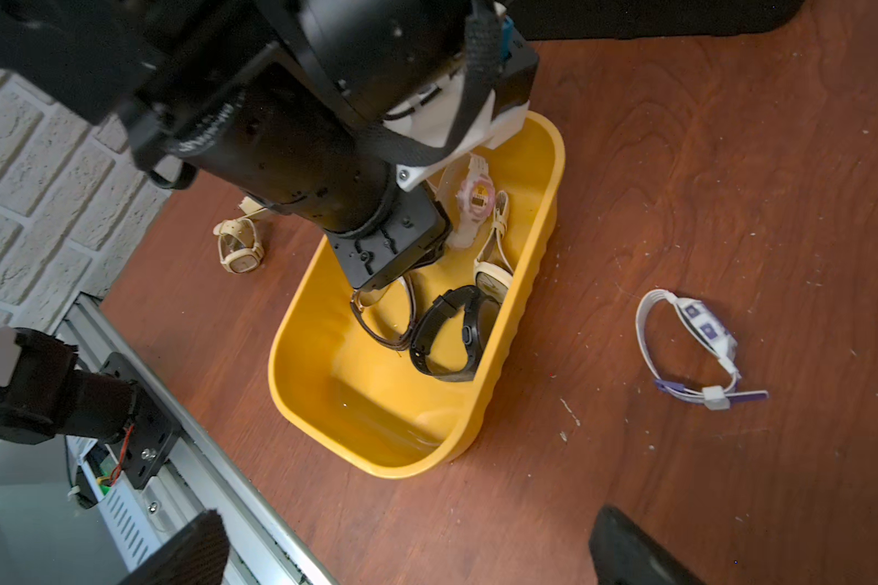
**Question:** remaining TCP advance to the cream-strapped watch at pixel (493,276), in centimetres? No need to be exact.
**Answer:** 18 cm

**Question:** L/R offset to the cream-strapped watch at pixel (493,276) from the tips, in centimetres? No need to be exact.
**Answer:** 5 cm right

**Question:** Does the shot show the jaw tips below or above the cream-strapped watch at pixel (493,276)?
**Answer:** below

